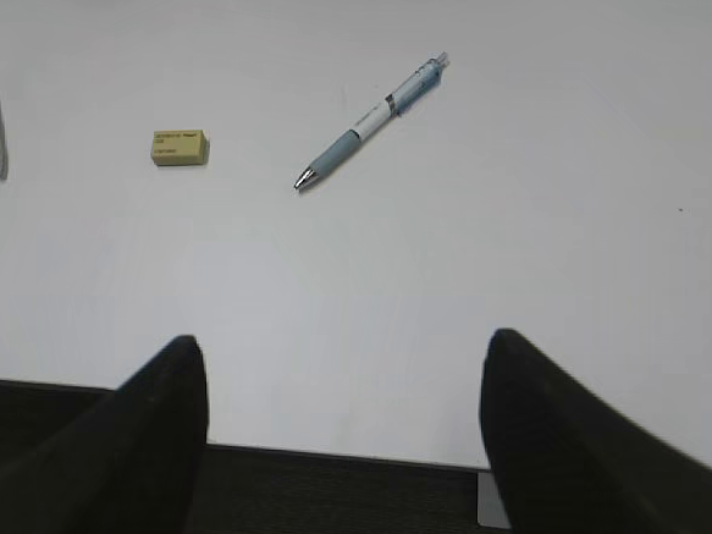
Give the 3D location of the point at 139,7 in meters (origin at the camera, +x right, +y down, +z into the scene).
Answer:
(-0.165, -0.198, 0.456)

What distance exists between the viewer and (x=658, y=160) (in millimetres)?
373

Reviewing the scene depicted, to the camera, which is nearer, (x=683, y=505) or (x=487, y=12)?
(x=683, y=505)

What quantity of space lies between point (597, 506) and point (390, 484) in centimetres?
100.9

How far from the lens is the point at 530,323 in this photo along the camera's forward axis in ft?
1.09

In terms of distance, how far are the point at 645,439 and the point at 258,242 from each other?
0.30 meters

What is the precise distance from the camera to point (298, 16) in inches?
17.44

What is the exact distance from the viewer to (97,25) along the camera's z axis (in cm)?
45.0

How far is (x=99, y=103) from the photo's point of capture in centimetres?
41.7

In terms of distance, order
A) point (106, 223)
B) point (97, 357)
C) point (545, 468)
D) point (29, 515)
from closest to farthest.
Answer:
point (29, 515) < point (545, 468) < point (97, 357) < point (106, 223)

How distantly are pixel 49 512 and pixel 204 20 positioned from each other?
44.3 centimetres

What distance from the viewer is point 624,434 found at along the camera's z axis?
82 millimetres

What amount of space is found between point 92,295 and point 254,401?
0.12m

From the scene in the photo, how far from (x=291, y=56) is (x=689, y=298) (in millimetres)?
299

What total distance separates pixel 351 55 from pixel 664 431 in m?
0.30

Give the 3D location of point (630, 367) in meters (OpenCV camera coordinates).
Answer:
(0.145, 0.053, 0.320)

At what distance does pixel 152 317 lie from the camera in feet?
1.14

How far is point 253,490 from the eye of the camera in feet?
3.38

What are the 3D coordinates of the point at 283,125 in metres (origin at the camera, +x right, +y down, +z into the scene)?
(-0.048, -0.095, 0.400)

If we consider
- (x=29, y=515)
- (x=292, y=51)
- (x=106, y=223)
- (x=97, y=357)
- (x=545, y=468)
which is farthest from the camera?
(x=292, y=51)

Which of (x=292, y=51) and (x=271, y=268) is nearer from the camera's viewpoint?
(x=271, y=268)

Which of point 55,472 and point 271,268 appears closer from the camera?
point 55,472

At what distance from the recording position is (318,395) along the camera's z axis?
32.2 cm
